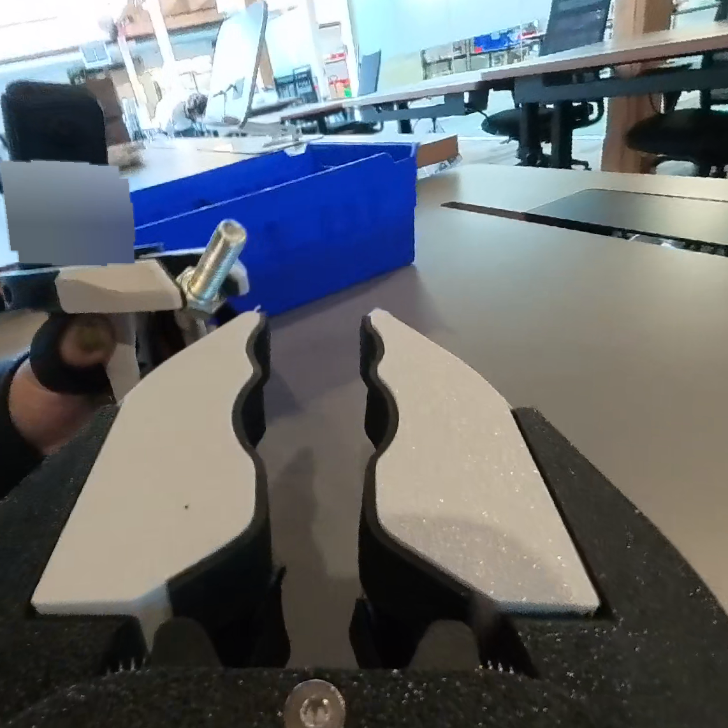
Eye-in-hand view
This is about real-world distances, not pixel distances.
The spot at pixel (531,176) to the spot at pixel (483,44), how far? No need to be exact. ~504 cm.
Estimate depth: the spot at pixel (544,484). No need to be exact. ~8 cm.
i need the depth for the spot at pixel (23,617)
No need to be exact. ~6 cm.
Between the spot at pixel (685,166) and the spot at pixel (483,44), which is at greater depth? The spot at pixel (483,44).
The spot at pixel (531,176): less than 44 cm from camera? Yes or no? No.
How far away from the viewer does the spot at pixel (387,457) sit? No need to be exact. ~8 cm.
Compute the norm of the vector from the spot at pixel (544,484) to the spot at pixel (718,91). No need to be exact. ~277 cm.
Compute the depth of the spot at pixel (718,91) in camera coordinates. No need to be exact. ~222 cm.
